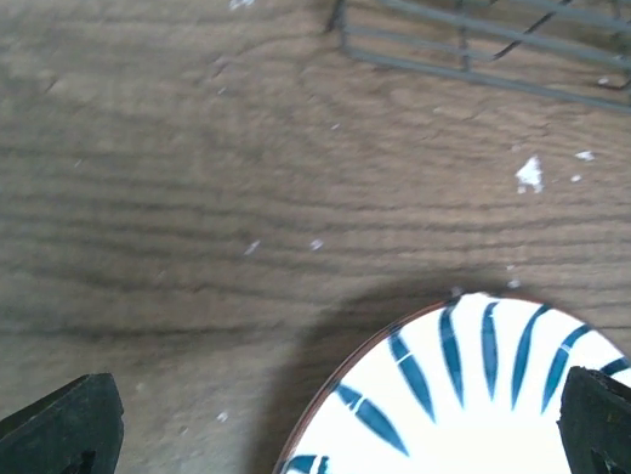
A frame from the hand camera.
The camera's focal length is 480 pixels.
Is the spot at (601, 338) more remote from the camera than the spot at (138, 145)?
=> Yes.
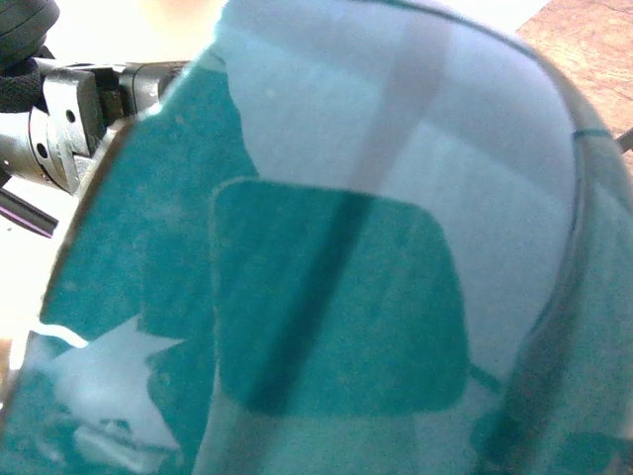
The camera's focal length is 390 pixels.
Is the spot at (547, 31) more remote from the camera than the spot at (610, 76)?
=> Yes.
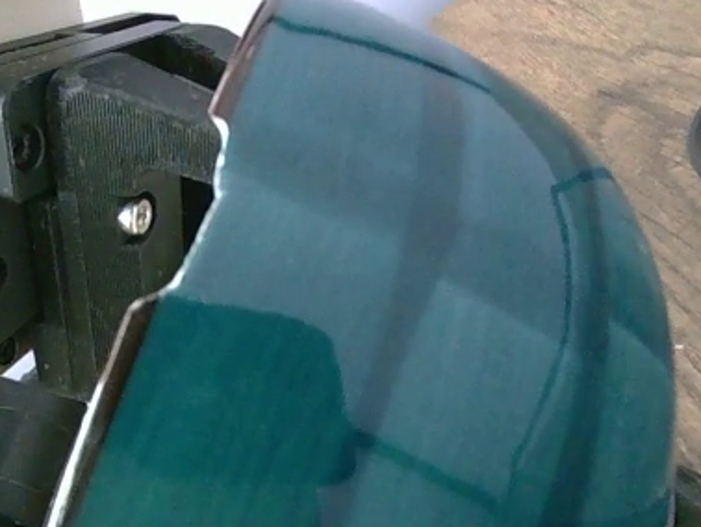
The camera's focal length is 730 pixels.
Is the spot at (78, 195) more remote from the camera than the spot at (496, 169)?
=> Yes.
